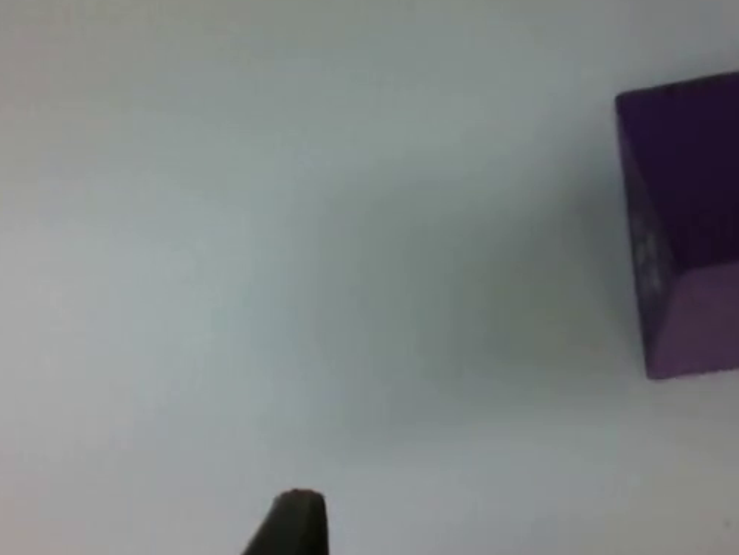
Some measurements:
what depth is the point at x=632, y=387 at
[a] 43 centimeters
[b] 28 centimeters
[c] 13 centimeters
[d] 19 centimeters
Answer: [d]
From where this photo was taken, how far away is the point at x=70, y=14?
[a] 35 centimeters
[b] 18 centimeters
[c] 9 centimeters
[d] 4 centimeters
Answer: [b]
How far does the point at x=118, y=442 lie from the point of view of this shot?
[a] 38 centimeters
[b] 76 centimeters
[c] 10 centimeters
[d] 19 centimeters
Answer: [d]
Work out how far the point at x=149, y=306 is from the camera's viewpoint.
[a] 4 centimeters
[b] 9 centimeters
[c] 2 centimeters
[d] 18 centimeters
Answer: [d]
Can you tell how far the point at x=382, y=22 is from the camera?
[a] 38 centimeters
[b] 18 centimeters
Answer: [b]
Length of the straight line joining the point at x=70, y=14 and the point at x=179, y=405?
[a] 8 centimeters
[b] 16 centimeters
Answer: [a]
